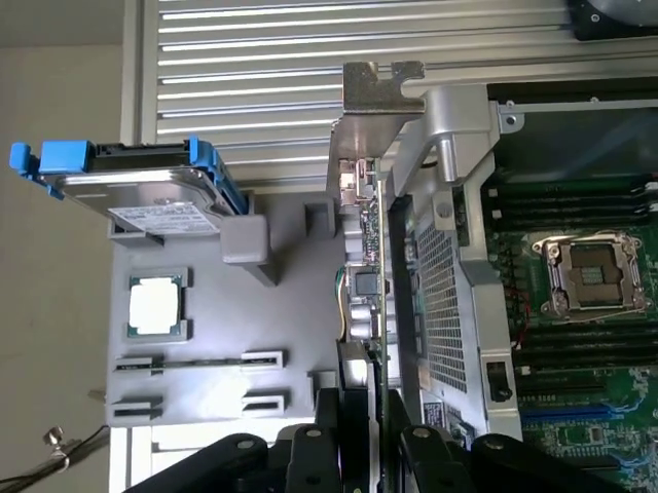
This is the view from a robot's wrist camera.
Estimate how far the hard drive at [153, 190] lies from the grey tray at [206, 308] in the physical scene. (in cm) 14.4 centimetres.
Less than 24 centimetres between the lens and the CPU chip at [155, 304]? No.
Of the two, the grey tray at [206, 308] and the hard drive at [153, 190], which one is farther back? The grey tray.
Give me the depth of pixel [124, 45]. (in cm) 43.2 centimetres.
